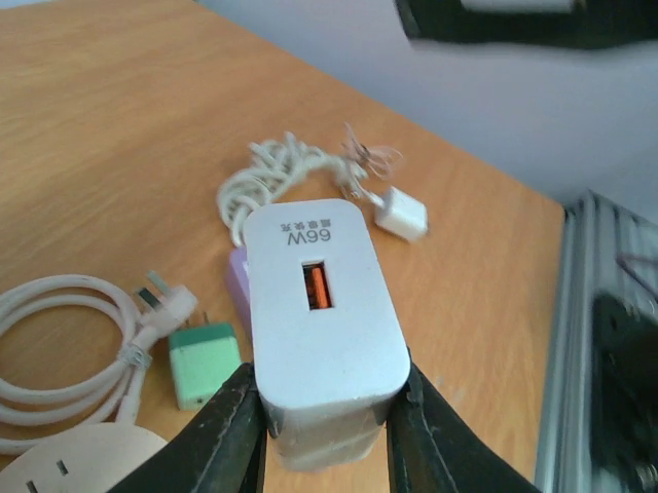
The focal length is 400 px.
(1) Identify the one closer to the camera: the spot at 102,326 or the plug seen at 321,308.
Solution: It looks like the plug seen at 321,308 is nearer.
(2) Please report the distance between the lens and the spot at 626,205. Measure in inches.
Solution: 22.1 in, roughly.
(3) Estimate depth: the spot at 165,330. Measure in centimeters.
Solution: The camera is 25.2 cm from the spot at 165,330.
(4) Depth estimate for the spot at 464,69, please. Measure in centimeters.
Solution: 55.1 cm or so.
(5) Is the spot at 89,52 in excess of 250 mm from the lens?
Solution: Yes.
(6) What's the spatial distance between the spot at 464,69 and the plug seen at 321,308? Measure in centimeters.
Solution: It's about 56.4 cm.
